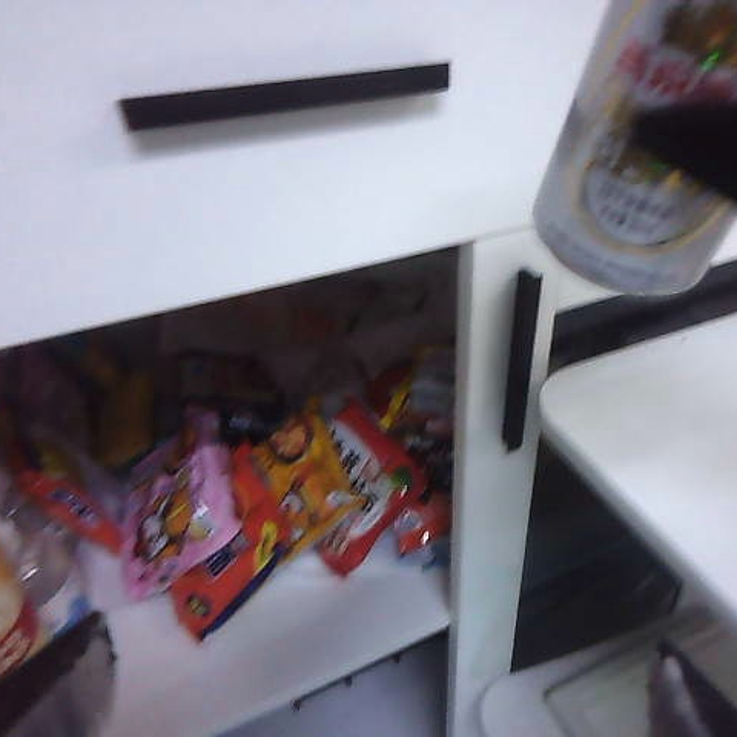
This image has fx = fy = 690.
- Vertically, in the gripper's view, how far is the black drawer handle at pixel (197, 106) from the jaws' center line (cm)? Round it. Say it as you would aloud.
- three centimetres up
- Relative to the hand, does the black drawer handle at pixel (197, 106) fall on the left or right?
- left
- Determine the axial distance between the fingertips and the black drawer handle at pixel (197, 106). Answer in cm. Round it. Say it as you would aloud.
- twenty-four centimetres
